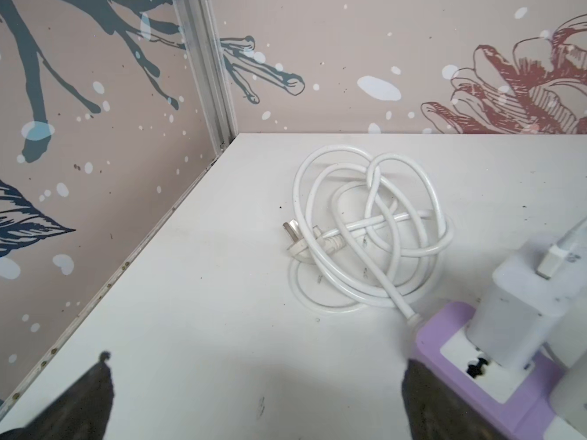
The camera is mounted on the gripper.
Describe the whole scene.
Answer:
A coiled white cable lies on a white surface, leading to a purple and white power strip at the lower right with white plugs or adapters in it. Behind and to the left are beige-pink walls with dark blue and reddish plant patterns and white spots. Two dark, blurry gripper tips show at the bottom edge.
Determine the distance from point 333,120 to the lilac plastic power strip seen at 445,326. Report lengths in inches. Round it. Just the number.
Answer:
15
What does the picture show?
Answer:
It shows a purple and white power strip with a coiled white cord on a white surface, in front of plant-patterned walls.
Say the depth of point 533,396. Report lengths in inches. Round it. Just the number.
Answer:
7
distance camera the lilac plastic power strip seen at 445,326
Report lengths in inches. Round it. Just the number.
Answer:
8
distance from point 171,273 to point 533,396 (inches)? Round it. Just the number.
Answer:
11
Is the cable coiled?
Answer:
Yes, it's loosely coiled.
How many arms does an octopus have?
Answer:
Eight arms.
